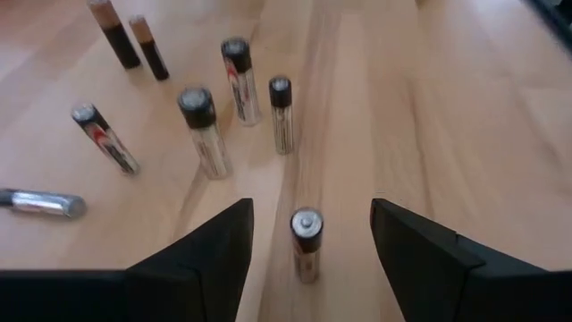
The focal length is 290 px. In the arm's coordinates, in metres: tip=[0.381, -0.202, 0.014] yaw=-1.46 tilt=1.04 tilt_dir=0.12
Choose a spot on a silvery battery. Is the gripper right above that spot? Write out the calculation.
Silvery battery: at (307, 222)
Spot straight below the gripper: (313, 242)
Gap right in the image ~ -0.005 m
Gap up in the image ~ -0.014 m, ignoring height (the point only appears above the landing spot because of the viewpoint)
Image right, in the arm's axes = (cos(yaw), sin(yaw)) = (cos(-1.46), sin(-1.46)) = (0.111, -0.994)
Image up, in the arm's axes = (-sin(yaw), cos(yaw)) = (0.994, 0.111)
Move = gap right * image right + gap up * image up = -0.005 * (0.111, -0.994) + (-0.014) * (0.994, 0.111) = (-0.014, 0.003) m
New position = tip + move = (0.381, -0.202) + (-0.014, 0.003) = (0.367, -0.199) m
Length of the move = sqrt((-0.014)**2 + 0.003**2) = 0.014 m
Lined up (within 0.02 m)? 0.014 < 0.02, so yes
